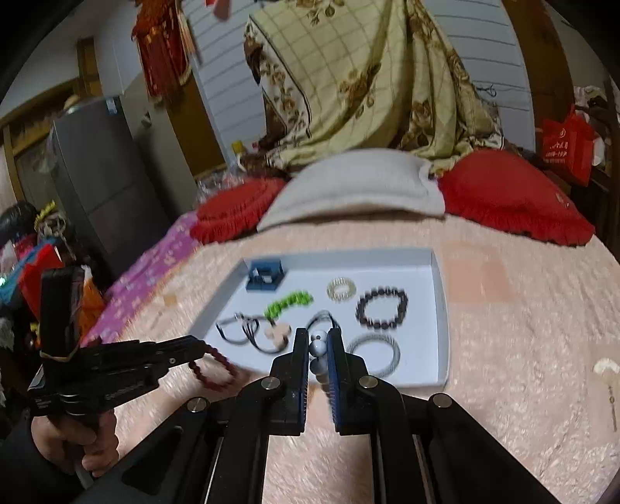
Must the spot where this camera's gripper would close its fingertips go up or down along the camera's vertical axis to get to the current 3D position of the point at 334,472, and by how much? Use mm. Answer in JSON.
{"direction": "down", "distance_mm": 145}

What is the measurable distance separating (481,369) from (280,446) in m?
0.222

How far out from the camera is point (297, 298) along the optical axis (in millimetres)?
352

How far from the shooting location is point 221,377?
0.264 meters

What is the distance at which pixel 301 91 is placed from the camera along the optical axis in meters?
0.878

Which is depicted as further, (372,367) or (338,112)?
(338,112)

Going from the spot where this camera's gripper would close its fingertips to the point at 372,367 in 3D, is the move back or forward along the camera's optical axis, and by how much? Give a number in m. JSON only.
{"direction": "forward", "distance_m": 0.108}

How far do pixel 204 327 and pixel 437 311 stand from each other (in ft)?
1.122

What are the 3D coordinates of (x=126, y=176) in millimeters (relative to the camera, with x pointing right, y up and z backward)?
(-1225, 633, -1130)

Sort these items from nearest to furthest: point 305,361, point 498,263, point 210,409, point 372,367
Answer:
point 210,409 → point 305,361 → point 372,367 → point 498,263

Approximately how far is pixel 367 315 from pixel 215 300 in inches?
9.89

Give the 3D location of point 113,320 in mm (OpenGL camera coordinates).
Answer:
(-563, -136, -492)

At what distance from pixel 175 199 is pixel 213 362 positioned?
190.7cm

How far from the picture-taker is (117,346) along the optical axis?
0.114 metres

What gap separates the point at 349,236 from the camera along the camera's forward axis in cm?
46.8

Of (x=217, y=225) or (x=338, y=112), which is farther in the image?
(x=338, y=112)

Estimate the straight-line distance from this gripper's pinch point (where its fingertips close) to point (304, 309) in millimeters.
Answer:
212

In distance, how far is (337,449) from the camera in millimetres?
178

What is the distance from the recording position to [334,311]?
32.1 cm

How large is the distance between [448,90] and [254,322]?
105.0 centimetres

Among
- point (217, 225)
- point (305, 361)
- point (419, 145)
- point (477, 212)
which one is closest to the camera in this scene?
point (305, 361)

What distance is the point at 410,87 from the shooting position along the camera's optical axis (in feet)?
2.238

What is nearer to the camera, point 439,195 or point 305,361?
point 305,361

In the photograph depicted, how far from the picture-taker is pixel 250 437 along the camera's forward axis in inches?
2.02

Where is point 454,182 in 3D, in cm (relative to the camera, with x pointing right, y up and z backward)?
(33.8, 21.3, -46.2)

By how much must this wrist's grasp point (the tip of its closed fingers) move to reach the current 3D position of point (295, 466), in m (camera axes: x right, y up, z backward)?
(-0.017, -0.148, -0.041)

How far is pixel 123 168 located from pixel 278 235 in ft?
4.672
